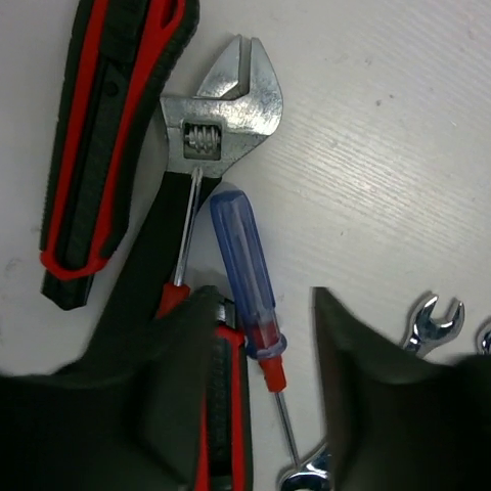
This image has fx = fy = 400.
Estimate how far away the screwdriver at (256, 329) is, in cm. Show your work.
Actual size ≈ 1.6 cm
Edges: (245, 333), (277, 324)
Size in the image = sqrt((277 - 245)^2 + (333 - 324)^2) = 33 px
Depth = focal length * actual size / size in the image = 400 * 1.6 / 33 = 19.4 cm
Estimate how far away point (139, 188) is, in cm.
17.2
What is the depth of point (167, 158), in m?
0.170
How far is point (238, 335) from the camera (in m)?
0.187
